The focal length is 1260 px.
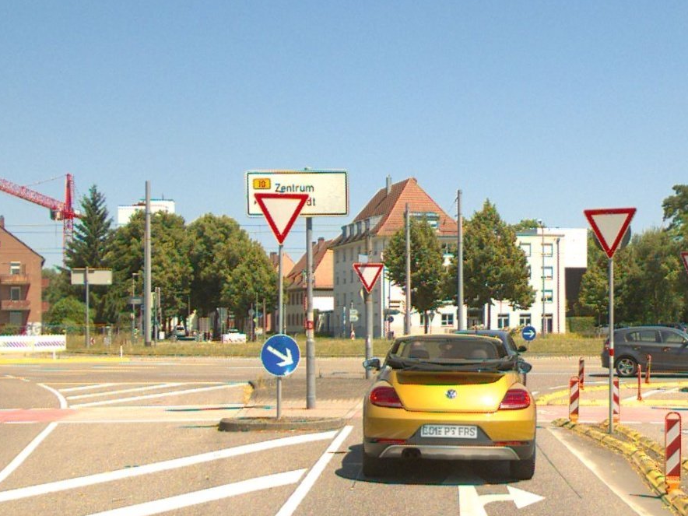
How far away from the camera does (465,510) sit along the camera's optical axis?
34.5ft

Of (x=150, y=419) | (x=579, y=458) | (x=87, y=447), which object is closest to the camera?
(x=579, y=458)

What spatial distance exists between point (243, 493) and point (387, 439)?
1.50m

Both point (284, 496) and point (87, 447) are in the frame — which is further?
point (87, 447)

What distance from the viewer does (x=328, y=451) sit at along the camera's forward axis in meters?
15.4

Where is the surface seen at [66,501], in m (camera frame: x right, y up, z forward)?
(-2.50, -2.11, 11.67)

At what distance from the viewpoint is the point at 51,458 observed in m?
15.8

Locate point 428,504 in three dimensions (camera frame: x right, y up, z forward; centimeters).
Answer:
(74, -205, 1091)

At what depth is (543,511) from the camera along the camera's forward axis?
10.4 metres

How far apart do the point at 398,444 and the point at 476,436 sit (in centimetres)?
76

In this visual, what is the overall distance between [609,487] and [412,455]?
6.40 feet

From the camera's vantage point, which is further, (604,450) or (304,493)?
(604,450)

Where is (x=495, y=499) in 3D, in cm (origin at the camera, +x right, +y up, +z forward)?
(136, -208, 1124)

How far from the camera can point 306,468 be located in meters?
13.6

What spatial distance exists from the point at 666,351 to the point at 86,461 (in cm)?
2345

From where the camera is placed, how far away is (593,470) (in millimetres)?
13487

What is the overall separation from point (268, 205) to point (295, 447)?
4.33m

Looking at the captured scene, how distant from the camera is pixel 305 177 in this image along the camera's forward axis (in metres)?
23.1

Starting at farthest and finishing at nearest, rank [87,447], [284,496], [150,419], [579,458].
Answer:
[150,419] > [87,447] > [579,458] > [284,496]

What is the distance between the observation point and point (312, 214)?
18915 millimetres

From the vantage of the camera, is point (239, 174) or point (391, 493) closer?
point (391, 493)

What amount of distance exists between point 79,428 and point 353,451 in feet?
22.4

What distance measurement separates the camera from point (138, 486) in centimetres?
1264
